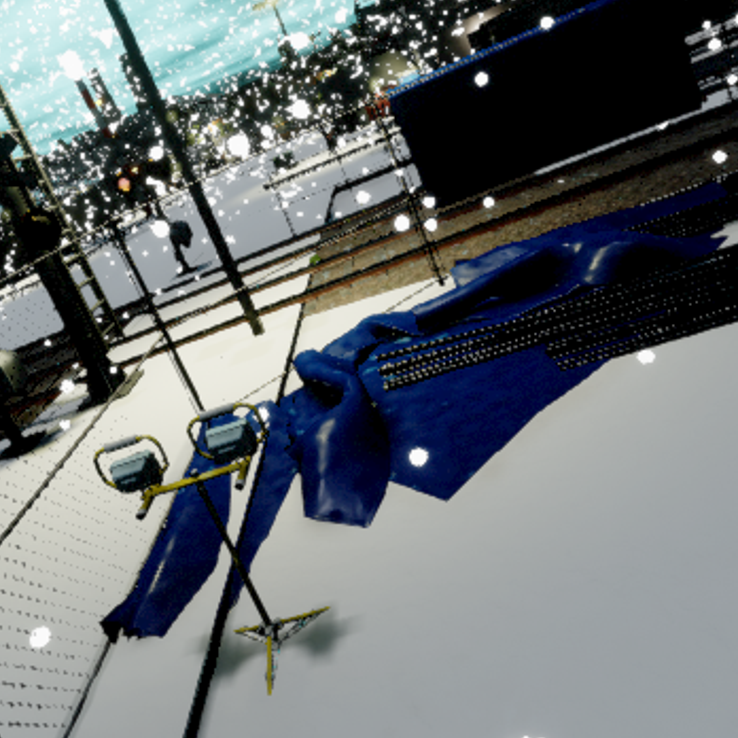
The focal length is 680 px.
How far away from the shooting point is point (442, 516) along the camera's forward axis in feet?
19.4

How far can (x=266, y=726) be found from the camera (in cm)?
459

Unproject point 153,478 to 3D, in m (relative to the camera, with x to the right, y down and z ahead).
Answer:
(-1.49, 0.74, 4.59)

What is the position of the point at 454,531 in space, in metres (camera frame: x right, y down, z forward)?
(0.62, 1.24, 5.71)

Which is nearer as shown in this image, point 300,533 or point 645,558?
point 645,558

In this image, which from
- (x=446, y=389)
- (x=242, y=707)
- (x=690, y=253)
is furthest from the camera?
(x=690, y=253)

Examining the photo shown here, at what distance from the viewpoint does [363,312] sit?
11.5 meters

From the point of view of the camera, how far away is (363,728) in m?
4.36

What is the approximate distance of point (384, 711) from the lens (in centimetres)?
442

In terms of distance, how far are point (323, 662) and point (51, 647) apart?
2.57m

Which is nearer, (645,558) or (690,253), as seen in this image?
(645,558)

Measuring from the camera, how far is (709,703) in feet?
12.8

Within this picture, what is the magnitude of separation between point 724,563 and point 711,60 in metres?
23.3

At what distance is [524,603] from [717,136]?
1010 cm

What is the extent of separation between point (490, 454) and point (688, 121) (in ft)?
34.6

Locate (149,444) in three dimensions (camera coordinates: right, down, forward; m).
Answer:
(-3.05, 1.02, 9.16)

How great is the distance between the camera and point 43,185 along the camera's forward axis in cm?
1095

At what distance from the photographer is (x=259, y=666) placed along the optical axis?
16.6ft

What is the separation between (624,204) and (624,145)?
3254 millimetres

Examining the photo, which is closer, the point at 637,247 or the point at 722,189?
the point at 637,247

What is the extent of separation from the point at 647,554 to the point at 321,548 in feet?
8.26

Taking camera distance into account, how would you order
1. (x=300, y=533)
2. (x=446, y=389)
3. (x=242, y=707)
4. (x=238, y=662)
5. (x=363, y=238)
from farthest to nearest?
(x=363, y=238)
(x=446, y=389)
(x=300, y=533)
(x=238, y=662)
(x=242, y=707)

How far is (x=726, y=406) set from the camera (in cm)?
602
